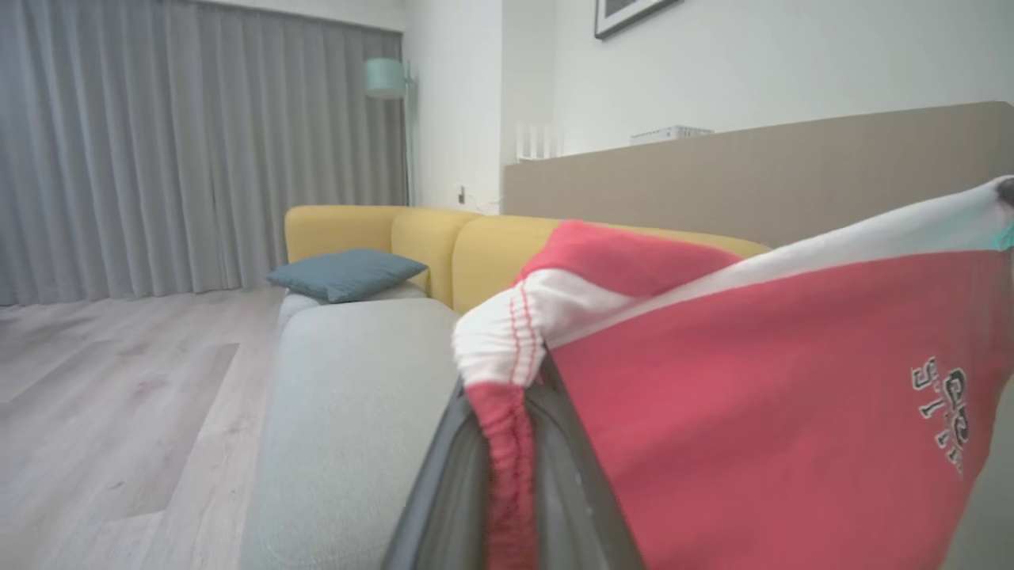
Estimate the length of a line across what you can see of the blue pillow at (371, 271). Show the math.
Physical size ≈ 52.5 cm
Edges: (288, 287), (419, 263)
Apparent size = √((419 - 288)² + (287 - 263)²) = 133 px
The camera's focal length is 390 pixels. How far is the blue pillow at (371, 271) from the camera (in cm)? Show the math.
Distance from the camera = focal length × physical size / apparent size = 390 × 52.5 / 133 = 153.9 cm
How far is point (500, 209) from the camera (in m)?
1.82
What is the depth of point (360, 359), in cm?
88.7
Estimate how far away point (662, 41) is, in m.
1.25
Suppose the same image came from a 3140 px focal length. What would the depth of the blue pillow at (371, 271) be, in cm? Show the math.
Distance from the camera = focal length × physical size / apparent size = 3140 × 52.5 / 133 = 1239.5 cm
